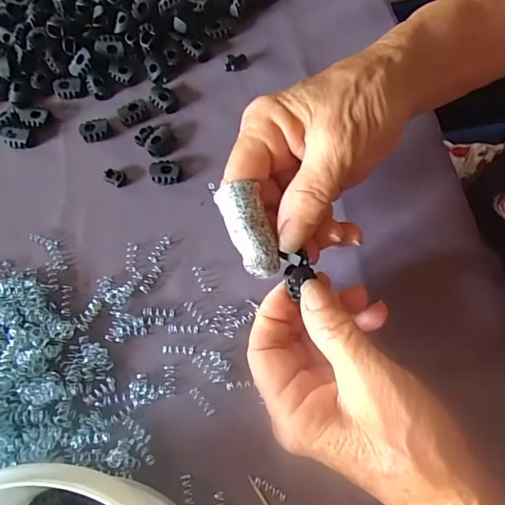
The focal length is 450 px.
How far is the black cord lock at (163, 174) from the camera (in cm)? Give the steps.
Edge pixels: (148, 172), (182, 172)
Physical span: about 2.3 cm
Span in pixels = 182 - 148 = 34 px
Depth = focal length * physical span / span in pixels = 450 * 2.3 / 34 = 30.4 cm
